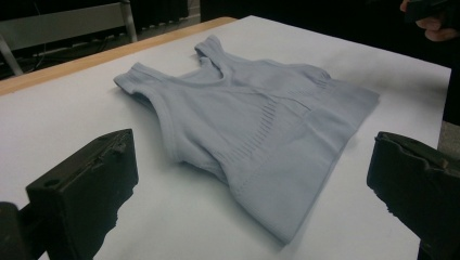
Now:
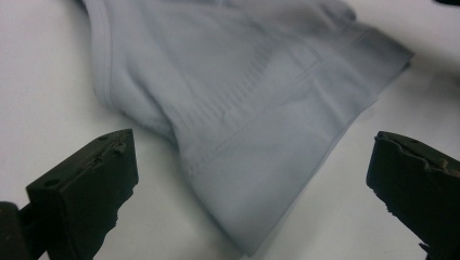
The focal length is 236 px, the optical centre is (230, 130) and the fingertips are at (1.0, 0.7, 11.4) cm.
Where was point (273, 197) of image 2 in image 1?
[296, 204]
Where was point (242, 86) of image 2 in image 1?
[259, 134]
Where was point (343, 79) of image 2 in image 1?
[328, 120]
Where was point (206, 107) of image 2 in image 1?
[239, 151]
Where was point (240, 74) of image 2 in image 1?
[256, 127]
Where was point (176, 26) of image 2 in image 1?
[208, 103]
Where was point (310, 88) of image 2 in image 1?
[306, 129]
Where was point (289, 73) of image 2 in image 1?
[289, 121]
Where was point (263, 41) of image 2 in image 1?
[267, 103]
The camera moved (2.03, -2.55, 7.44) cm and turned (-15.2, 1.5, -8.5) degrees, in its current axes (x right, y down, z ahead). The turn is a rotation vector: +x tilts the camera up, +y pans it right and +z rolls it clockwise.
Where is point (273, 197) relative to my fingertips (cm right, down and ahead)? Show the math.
In image 1: (296, 204)
Lens distortion: small
With the camera's turn undone = (296, 204) rotated by (15.2, -1.5, 8.5) degrees = (280, 147)
Disparity in y = 147 - 197 = -50 px
Pixels from centre = 147 - 130 = 17 px
Depth = (focal length * move down - pixels from centre * move ahead) / disparity = (236 * (-2.55) - 17 * 7.44) / (-50) = (-601.8 - 126.48) / (-50) = -728.28 / (-50) = 14.6 cm
Right of the camera = (x - centre x) * depth / focal length = (273 - 230) * 14.6 / 236 = 2.7 cm
Down from the camera = (y - centre y) * depth / focal length = (197 - 130) * 14.6 / 236 = 4.1 cm
From the fingertips = (right, down, depth) - fingertips = (2.7, 4.1, 14.6) - (1.0, 0.7, 11.4) = (1.7, 3.4, 3.2) cm
Is that point where the fingertips would close? no
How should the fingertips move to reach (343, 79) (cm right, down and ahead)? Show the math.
In image 1: (328, 120)
Lens distortion: small
With the camera's turn undone = (328, 120) rotated by (15.2, -1.5, 8.5) degrees = (330, 71)
Disparity in x = 330 - 343 = -13 px
Pixels from centre = 330 - 230 = 100 px
Depth = (focal length * move right - pixels from centre * move ahead) / disparity = (236 * 2.03 - 100 * 7.44) / (-13) = (479.08 - 744) / (-13) = -264.92 / (-13) = 20.4 cm
Right of the camera = (x - centre x) * depth / focal length = (343 - 230) * 20.4 / 236 = 9.8 cm
Down from the camera = (y - centre y) * depth / focal length = (79 - 130) * 20.4 / 236 = -4.4 cm
From the fingertips = (right, down, depth) - fingertips = (9.8, -4.4, 20.4) - (1.0, 0.7, 11.4) = (8.8, -5.1, 9.0) cm
Is that point where the fingertips would close? no
